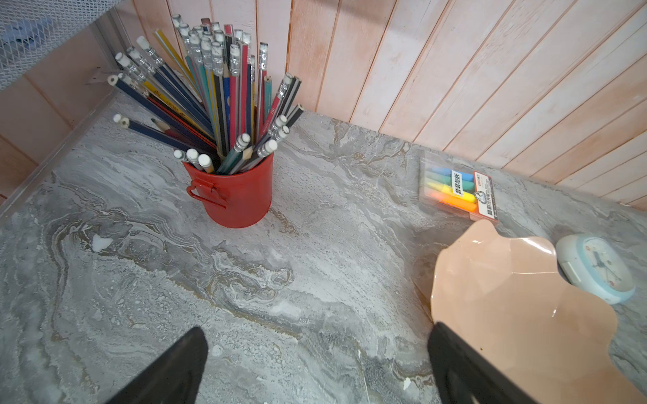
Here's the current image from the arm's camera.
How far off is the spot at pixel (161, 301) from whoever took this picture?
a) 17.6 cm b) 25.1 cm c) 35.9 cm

b) 25.1 cm

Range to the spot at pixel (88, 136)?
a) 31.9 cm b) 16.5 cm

a) 31.9 cm

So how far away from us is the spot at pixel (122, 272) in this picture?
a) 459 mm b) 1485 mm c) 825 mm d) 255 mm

d) 255 mm

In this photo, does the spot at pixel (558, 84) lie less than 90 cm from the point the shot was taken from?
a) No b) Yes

b) Yes

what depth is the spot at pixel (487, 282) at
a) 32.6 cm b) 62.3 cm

a) 32.6 cm

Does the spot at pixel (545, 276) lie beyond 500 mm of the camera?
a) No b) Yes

a) No

